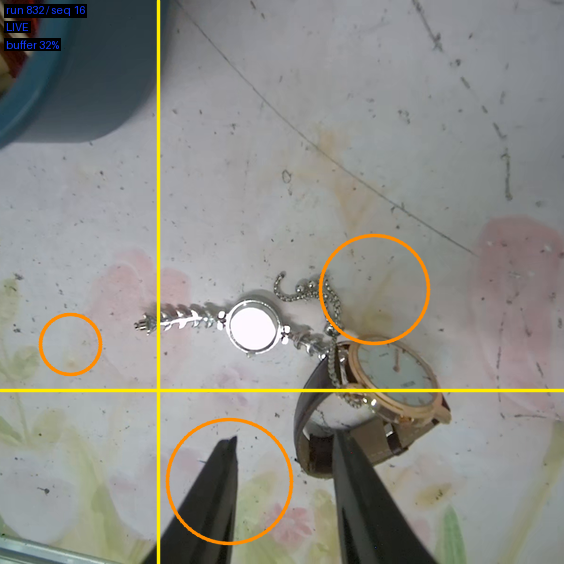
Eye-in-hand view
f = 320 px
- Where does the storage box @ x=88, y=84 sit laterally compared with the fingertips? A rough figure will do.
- 56 mm left.
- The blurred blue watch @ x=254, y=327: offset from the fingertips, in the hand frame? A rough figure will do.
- 14 mm left / 3 mm up / 59 mm forward.
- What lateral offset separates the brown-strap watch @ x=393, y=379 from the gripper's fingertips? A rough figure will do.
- 44 mm right.
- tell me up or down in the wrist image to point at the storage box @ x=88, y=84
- Up.
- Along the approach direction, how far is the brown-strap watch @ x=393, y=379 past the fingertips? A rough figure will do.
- 35 mm.
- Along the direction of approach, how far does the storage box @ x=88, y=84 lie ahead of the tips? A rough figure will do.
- 39 mm.
